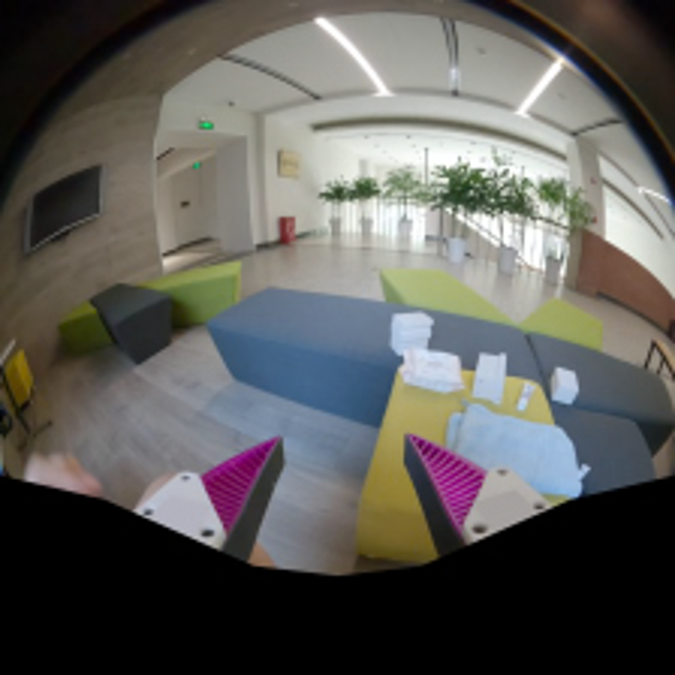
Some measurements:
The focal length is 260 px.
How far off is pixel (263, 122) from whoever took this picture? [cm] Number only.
380.9

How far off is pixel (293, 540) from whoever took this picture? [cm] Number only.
59.7

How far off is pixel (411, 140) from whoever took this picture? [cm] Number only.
528.8

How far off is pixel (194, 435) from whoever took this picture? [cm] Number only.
95.4

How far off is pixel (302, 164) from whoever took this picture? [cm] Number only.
519.9

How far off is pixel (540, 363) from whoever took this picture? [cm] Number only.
73.4

